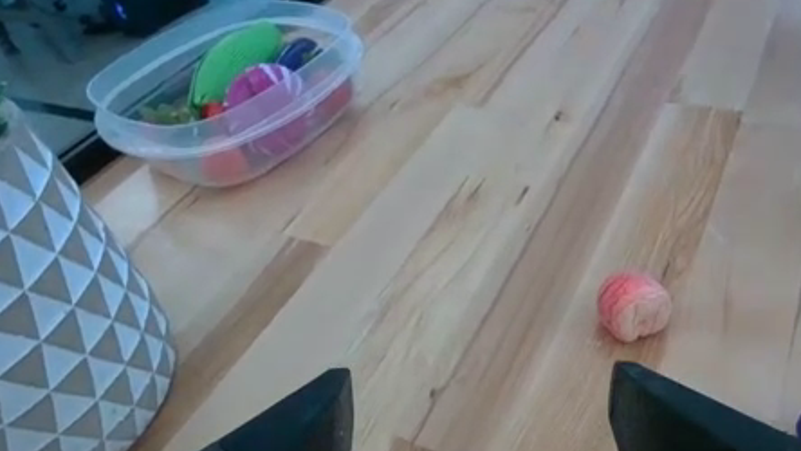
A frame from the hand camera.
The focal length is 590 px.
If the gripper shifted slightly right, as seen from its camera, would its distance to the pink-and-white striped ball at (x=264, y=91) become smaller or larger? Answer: larger
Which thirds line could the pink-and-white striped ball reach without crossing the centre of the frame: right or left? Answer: left
